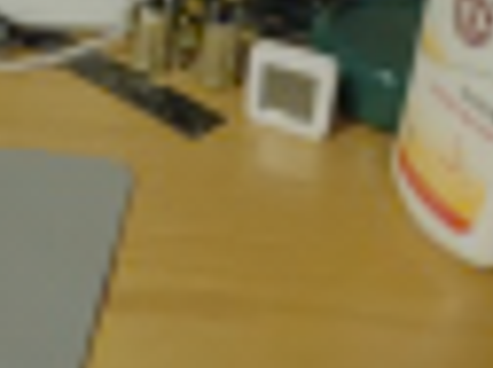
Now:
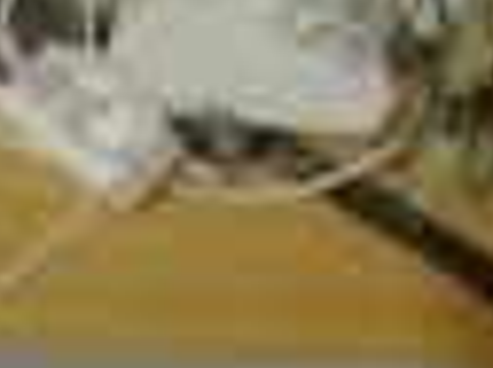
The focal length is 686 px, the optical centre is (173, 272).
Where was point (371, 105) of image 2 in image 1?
[115, 4]
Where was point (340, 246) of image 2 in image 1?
[60, 93]
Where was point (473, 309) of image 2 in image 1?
[151, 129]
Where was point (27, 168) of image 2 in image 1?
out of view
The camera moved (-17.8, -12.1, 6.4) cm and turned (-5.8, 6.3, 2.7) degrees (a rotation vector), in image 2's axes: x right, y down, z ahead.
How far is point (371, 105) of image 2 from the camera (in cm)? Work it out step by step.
Match in image 1: (115, 4)
Lens distortion: too large to triangulate
Depth by eye ≈ 30.9 cm
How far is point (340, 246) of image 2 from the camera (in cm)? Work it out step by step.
Match in image 1: (60, 93)
Lens distortion: too large to triangulate
Depth by eye ≈ 28.4 cm
